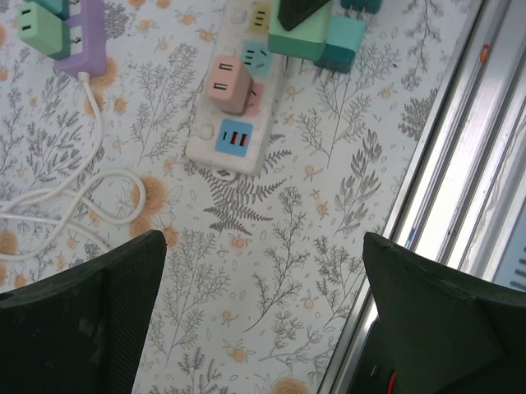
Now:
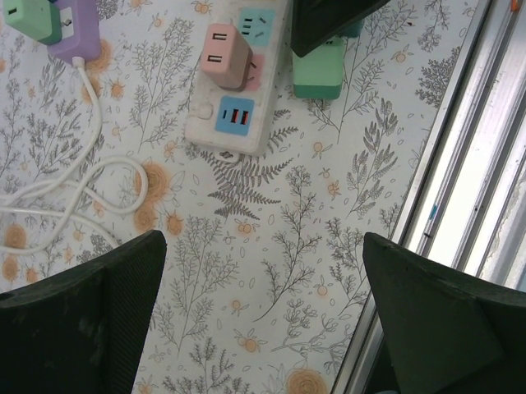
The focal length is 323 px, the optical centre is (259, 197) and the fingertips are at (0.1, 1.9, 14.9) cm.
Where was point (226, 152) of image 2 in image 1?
[223, 170]
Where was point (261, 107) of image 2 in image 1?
[259, 132]
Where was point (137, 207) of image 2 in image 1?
[134, 218]
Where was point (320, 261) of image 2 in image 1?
[307, 276]
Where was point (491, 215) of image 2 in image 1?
[462, 239]
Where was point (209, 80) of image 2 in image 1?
[212, 104]
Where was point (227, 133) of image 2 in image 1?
[226, 153]
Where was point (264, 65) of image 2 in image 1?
[263, 93]
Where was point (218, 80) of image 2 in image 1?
[221, 105]
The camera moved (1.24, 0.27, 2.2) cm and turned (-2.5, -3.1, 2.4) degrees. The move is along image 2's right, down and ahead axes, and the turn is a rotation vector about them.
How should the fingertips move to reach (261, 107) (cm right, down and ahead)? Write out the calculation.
In image 1: (259, 132)
Lens distortion: small
Without the rotation = (259, 132) rotated by (2.5, 3.1, -2.4) degrees = (274, 117)
Disparity in x = 274 - 261 = 13 px
Pixels from centre = 274 - 259 = 15 px
Depth = (focal length × move right - pixels from centre × move ahead) / disparity = (323 × 1.24 - 15 × 2.2) / 13 = (400.52 - 33) / 13 = 367.52 / 13 = 28.3 cm
Right of the camera = (x - centre x) × depth / focal length = (261 - 259) × 28.3 / 323 = 0.2 cm
Down from the camera = (y - centre y) × depth / focal length = (107 - 197) × 28.3 / 323 = -7.9 cm
From the fingertips = (right, down, depth) - fingertips = (0.2, -7.9, 28.3) - (0.1, 1.9, 14.9) = (0.1, -9.8, 13.4) cm
If I closed now, would that point be between the fingertips? no
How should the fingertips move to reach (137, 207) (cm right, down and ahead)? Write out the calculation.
In image 1: (134, 218)
Lens distortion: small
Without the rotation = (134, 218) rotated by (2.5, 3.1, -2.4) degrees = (155, 208)
Disparity in x = 155 - 137 = 18 px
Pixels from centre = 155 - 259 = -104 px
Depth = (focal length × move right - pixels from centre × move ahead) / disparity = (323 × 1.24 - (-104) × 2.2) / 18 = (400.52 - (-228.8)) / 18 = 629.32 / 18 = 35.0 cm
Right of the camera = (x - centre x) × depth / focal length = (137 - 259) × 35.0 / 323 = -13.2 cm
Down from the camera = (y - centre y) × depth / focal length = (207 - 197) × 35.0 / 323 = 1.1 cm
From the fingertips = (right, down, depth) - fingertips = (-13.2, 1.1, 35.0) - (0.1, 1.9, 14.9) = (-13.3, -0.8, 20.1) cm
If I closed now, would that point be between the fingertips? no
